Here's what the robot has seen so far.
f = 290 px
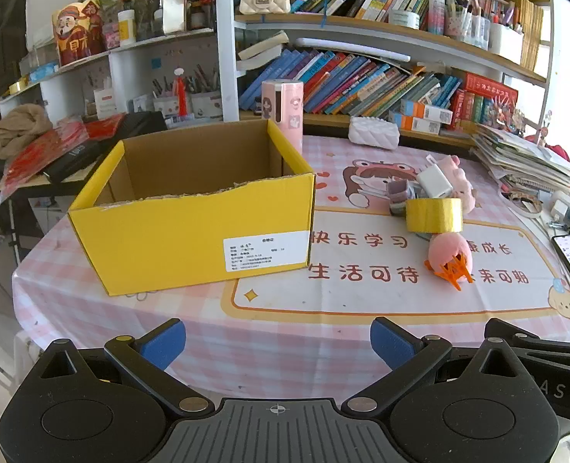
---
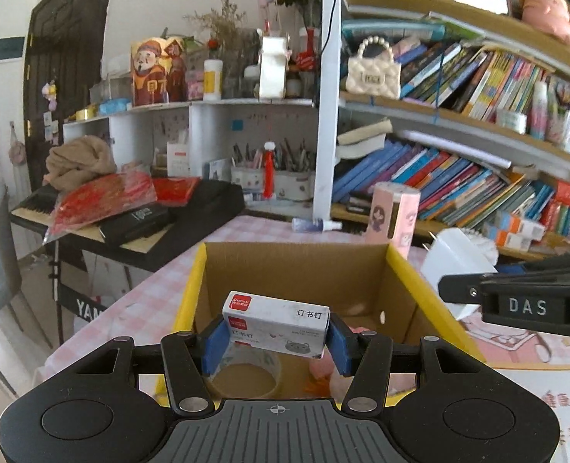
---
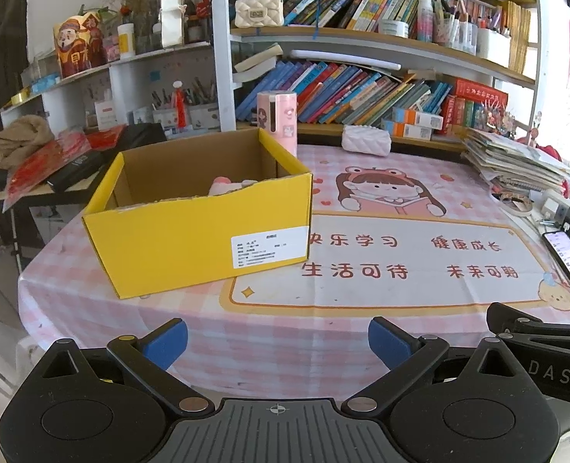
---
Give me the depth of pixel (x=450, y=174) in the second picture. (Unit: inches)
approximately 24.8 inches

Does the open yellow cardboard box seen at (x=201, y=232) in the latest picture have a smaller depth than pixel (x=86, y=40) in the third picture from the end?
yes

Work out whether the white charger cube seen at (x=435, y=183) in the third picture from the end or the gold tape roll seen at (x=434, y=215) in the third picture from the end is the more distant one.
the white charger cube

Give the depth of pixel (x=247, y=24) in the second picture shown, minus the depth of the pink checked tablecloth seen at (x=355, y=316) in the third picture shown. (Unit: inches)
17.1 inches

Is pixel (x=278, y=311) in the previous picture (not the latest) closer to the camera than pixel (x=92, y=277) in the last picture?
yes

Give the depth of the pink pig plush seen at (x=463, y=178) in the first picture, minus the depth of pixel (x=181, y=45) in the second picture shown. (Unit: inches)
-13.8 inches

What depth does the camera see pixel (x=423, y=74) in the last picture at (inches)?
approximately 28.7 inches

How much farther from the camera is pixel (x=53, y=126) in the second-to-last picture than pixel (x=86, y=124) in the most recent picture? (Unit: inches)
14.1 inches

